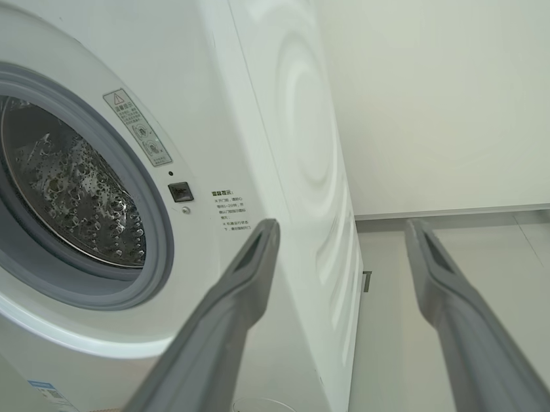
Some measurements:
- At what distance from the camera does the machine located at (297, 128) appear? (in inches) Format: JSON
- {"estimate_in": 16.7}
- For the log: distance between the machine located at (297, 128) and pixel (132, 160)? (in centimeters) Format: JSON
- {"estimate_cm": 19.2}
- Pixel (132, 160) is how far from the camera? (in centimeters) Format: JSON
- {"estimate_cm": 35.2}
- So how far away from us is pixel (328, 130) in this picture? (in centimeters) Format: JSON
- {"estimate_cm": 60.1}
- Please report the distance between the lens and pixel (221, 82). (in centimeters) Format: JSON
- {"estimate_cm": 27.4}
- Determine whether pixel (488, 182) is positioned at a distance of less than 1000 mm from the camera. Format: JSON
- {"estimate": true}
